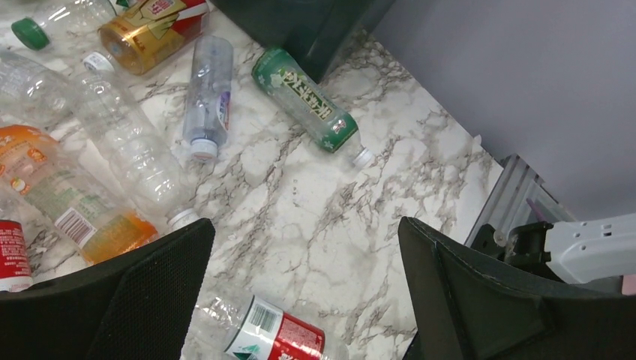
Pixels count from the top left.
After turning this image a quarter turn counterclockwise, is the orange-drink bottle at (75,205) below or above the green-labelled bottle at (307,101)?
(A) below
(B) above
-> (A)
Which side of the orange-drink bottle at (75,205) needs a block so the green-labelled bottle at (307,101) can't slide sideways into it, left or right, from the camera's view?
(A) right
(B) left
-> (A)
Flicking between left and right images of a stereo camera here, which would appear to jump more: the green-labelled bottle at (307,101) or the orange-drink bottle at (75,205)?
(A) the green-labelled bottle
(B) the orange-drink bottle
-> (B)
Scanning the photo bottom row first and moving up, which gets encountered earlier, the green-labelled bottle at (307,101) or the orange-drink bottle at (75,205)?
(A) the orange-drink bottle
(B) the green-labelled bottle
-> (A)
